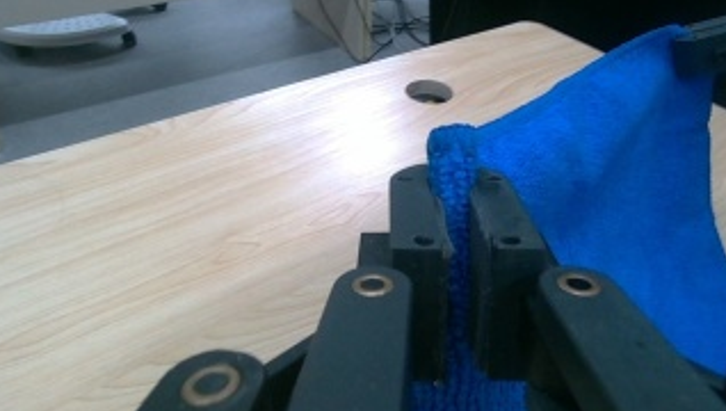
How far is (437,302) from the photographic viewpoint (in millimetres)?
79

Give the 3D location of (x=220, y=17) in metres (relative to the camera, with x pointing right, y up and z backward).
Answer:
(-0.587, 0.780, -2.041)

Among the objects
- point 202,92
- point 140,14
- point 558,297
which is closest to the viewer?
point 558,297

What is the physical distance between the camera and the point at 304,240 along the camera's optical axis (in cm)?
34.9

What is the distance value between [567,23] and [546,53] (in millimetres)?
934

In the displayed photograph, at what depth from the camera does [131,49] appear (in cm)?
180.0

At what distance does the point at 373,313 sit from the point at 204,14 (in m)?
2.238

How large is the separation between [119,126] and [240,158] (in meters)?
1.210

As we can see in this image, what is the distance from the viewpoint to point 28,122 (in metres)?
1.461

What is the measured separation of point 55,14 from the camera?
4.174 ft

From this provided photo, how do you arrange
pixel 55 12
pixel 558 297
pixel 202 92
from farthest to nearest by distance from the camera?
1. pixel 202 92
2. pixel 55 12
3. pixel 558 297

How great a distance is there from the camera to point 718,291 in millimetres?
270

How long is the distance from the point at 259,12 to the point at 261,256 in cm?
198.0

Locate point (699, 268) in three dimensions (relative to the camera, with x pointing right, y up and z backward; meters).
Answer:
(0.187, -0.035, -0.265)

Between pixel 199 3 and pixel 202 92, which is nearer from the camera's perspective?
pixel 202 92

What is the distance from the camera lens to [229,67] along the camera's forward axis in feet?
5.658

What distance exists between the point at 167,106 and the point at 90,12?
0.327 meters

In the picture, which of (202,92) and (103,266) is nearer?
(103,266)

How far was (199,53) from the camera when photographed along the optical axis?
1790 mm

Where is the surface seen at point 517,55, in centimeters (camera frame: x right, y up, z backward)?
(18.5, 17.9, -57.4)

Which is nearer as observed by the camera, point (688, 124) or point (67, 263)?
point (688, 124)

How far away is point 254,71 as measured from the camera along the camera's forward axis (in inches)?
67.43

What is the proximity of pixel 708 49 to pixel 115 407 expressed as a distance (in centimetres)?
36.1
